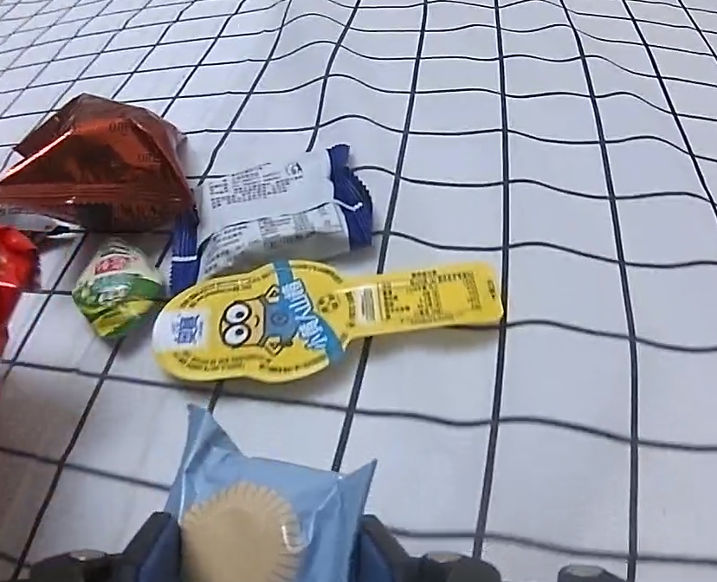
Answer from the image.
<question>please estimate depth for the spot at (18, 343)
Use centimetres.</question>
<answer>About 24.0 centimetres from the camera.</answer>
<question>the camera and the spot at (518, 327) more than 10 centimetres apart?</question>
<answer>Yes</answer>
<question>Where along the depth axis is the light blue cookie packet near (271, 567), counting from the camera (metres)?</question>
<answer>I'd say 0.119 metres.</answer>
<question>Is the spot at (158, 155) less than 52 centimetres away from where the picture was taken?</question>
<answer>Yes</answer>
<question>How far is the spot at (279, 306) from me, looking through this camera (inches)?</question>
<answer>8.8 inches from the camera.</answer>
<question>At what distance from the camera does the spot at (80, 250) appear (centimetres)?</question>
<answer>27.3 centimetres, roughly.</answer>
